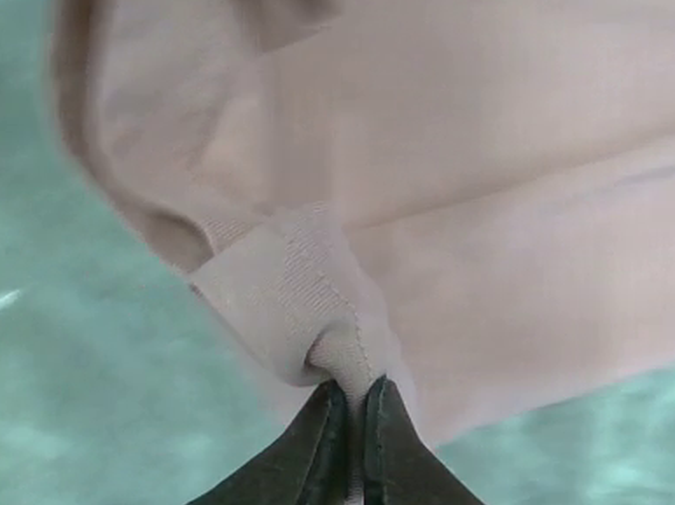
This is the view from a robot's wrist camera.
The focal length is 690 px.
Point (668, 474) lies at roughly 25.6 centimeters from the camera.
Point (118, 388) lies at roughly 23.5 centimeters from the camera.
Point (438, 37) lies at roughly 21.4 centimeters from the camera.
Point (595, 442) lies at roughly 25.1 centimeters from the camera.
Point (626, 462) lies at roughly 25.4 centimeters from the camera.
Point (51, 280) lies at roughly 22.6 centimeters from the camera.
